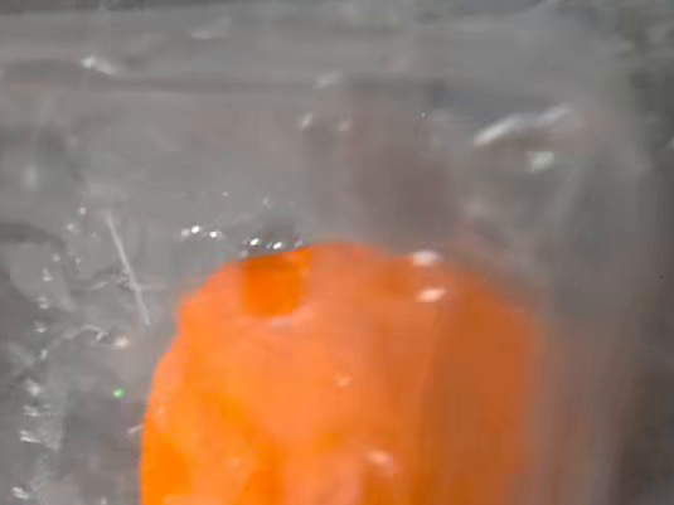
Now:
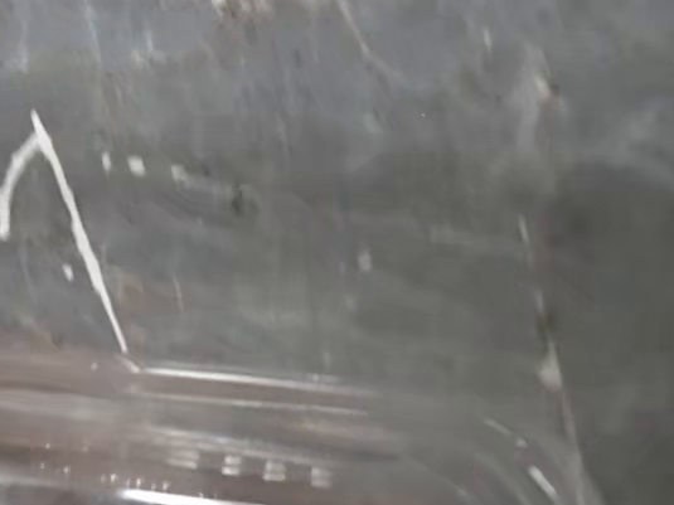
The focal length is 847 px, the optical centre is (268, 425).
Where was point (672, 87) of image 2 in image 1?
out of view
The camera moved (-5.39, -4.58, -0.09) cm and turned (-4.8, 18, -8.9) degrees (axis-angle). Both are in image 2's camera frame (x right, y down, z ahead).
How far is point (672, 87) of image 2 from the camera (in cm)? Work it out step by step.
Match in image 1: out of view, so can't triangulate
Depth by eye ≈ 13.3 cm
